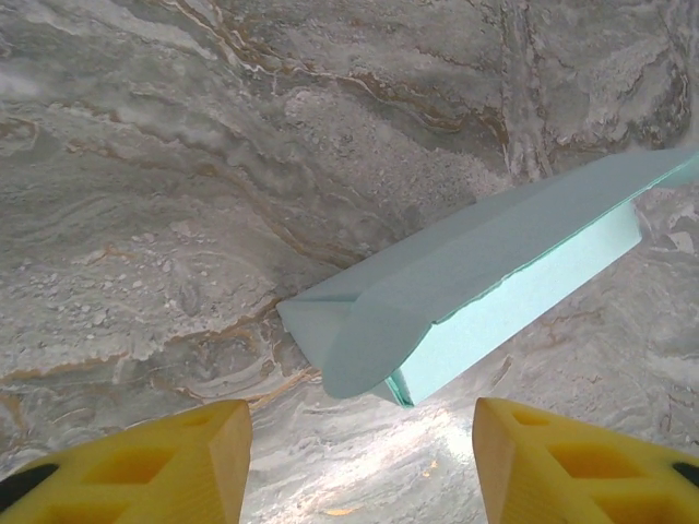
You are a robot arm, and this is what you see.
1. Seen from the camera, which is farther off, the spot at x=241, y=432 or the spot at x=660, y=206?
The spot at x=660, y=206, it's more distant.
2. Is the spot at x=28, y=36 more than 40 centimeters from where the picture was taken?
no
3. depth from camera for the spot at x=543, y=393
Approximately 30 centimeters.
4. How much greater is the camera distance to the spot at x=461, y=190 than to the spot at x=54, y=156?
The gap is 9 centimeters.
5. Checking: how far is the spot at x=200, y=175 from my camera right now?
Roughly 23 centimeters from the viewpoint.
